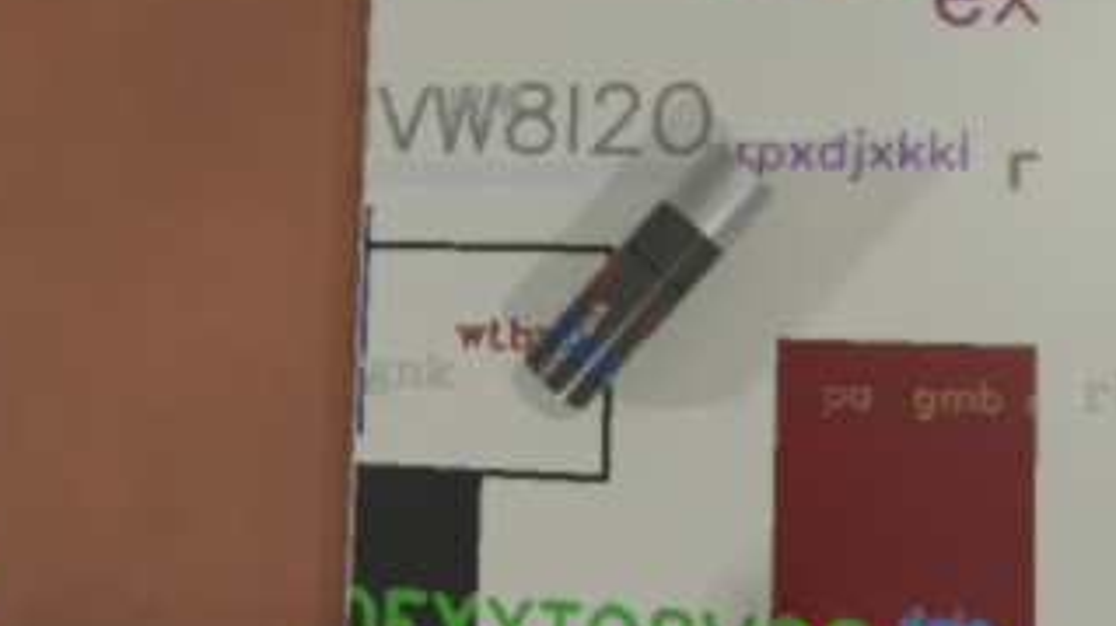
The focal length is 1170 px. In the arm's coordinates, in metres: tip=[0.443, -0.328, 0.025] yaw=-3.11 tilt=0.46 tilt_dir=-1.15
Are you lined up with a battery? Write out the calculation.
Battery: pixel (648, 274)
Spot straight below the gripper: (663, 441)
Offset right in the image ≈ 0.000 m
Offset up in the image ≈ 0.029 m
Image right, in the arm's axes = (cos(yaw), sin(yaw)) = (cos(-3.11), sin(-3.11)) = (-1.000, -0.032)
Image up, in the arm's axes = (-sin(yaw), cos(yaw)) = (0.032, -1.000)
Move = offset right · image right + offset up · image up = 0.000 · (-1.000, -0.032) + 0.029 · (0.032, -1.000) = (0.001, -0.029) m
Goal = tip + move = (0.443, -0.328) + (0.001, -0.029) = (0.444, -0.357) m
Length of the move = √(0.001² + (-0.029)²) = 0.029 m
Lined up (within 0.02 m)? 0.029 ≥ 0.02, so no
